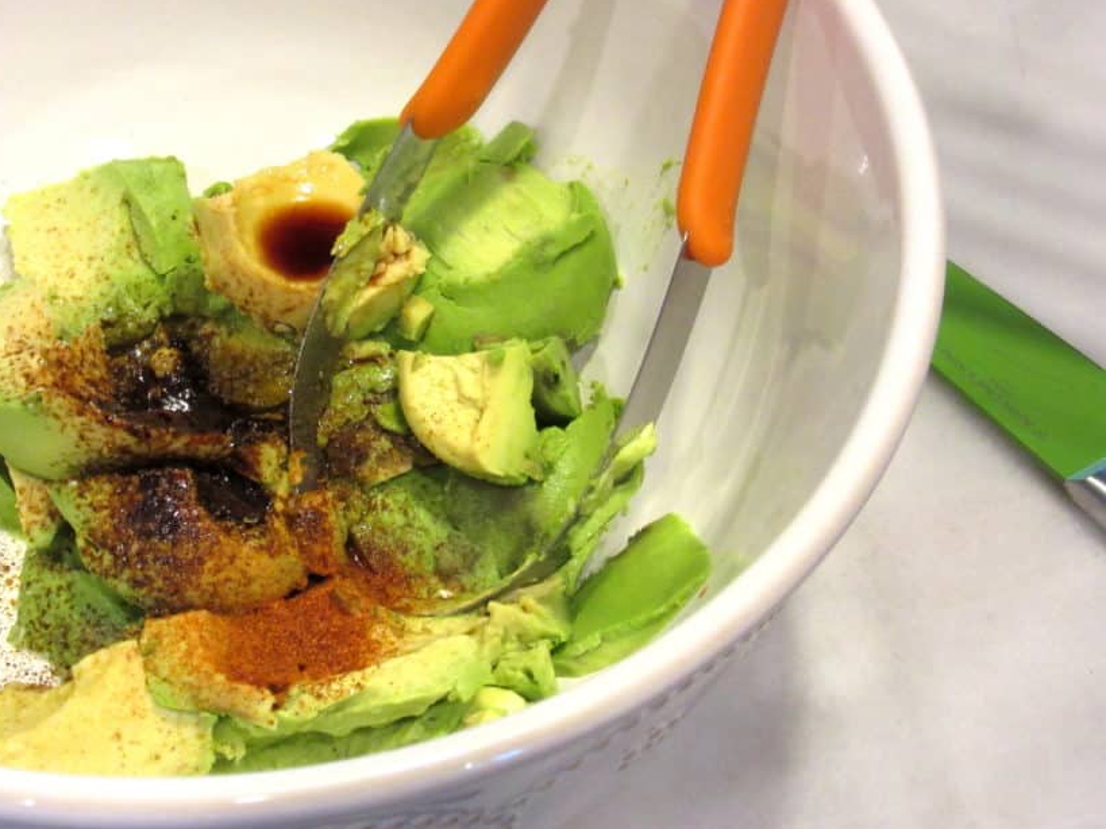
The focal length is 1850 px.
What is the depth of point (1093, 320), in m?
0.438
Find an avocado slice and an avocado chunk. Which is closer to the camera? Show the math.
Avocado slice: pixel (72, 392), depth ≈ 37.1 cm
Avocado chunk: pixel (340, 671), depth ≈ 33.0 cm
Comparison: 33.0 < 37.1
Closer: avocado chunk
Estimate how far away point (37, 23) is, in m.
0.429
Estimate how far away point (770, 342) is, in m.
0.351
